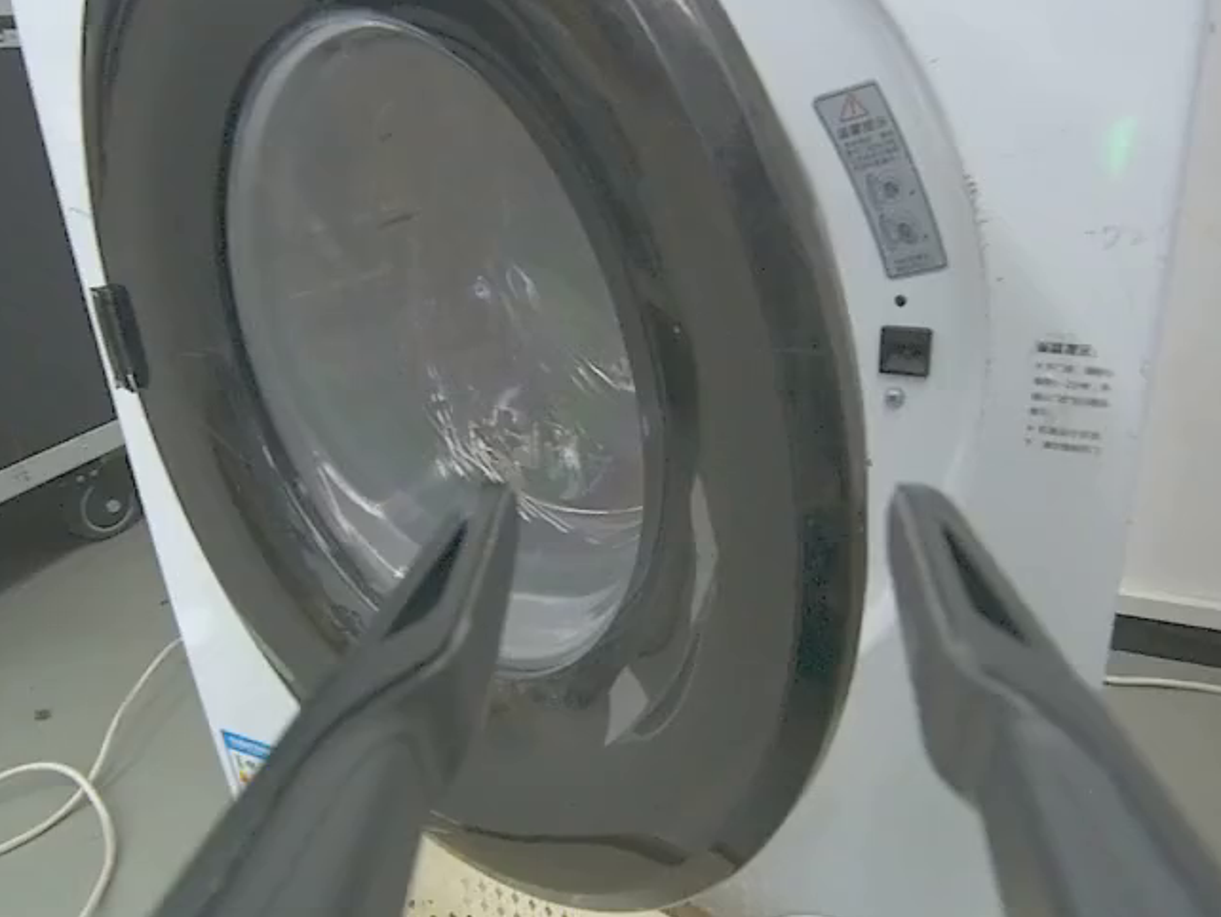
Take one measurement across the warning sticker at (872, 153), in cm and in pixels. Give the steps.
True span ≈ 8.2 cm
Opposite edges: (844, 88), (923, 273)
Span in the image = √((923 − 844)² + (273 − 88)²) = 201 px
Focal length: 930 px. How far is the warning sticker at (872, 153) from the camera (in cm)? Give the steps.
Depth = focal length × true span / span in the image = 930 × 8.2 / 201 = 37.9 cm
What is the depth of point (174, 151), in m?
0.478
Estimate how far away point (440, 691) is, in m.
0.085
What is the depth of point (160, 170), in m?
0.486
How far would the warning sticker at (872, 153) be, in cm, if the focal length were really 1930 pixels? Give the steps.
Depth = focal length × true span / span in the image = 1930 × 8.2 / 201 = 78.7 cm
